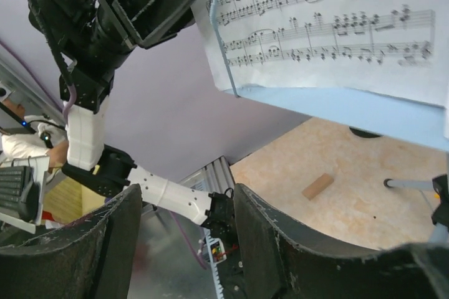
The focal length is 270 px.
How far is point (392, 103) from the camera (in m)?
0.17
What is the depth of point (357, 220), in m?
0.56
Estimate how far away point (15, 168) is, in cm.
75.3
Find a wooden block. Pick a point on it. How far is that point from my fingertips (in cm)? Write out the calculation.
Where the fingertips would meet: at (187, 188), depth ≈ 14.9 cm
Wooden block: at (322, 183), depth ≈ 65.1 cm
Ahead = object depth − fingertip depth = 65.1 − 14.9 = 50.2 cm
Right of the fingertips ≈ 31.3 cm
Down from the fingertips ≈ 5.8 cm
Straight-line distance = √(ahead² + right² + down²) = √(50.2² + 31.3² + 5.8²) = 59.4 cm
